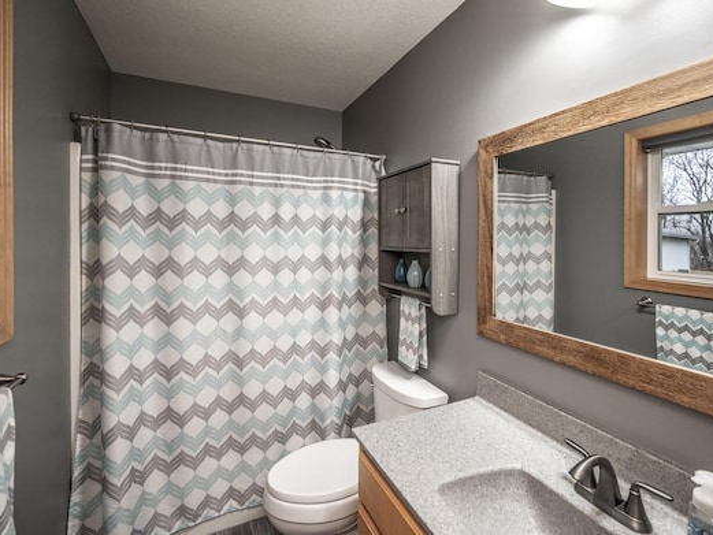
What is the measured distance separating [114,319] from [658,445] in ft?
6.39

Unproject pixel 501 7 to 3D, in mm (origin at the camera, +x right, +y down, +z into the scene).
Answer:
(534, -954, 1290)

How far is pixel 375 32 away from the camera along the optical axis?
1710 mm

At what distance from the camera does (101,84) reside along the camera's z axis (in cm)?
198

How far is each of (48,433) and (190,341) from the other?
0.57 meters

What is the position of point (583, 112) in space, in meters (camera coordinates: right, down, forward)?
(0.66, -0.45, 1.01)

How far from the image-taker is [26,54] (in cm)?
112

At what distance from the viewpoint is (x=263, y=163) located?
186 centimetres

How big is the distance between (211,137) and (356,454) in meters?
1.67

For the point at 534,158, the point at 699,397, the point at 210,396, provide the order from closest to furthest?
the point at 699,397
the point at 534,158
the point at 210,396

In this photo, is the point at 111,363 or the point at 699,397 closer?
the point at 699,397

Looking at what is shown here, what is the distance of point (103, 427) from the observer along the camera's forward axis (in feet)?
5.21

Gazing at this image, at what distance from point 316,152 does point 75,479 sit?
6.16 ft

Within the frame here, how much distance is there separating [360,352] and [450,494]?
1249 millimetres

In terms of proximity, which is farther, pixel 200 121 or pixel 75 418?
pixel 200 121

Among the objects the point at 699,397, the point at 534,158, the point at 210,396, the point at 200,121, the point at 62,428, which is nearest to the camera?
the point at 699,397

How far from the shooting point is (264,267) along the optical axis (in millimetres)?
1872

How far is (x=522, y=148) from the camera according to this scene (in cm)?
120

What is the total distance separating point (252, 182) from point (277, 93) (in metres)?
0.96

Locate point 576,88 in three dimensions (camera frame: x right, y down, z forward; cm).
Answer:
(66, -54, 104)

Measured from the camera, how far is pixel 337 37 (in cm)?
176

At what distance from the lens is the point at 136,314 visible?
162cm
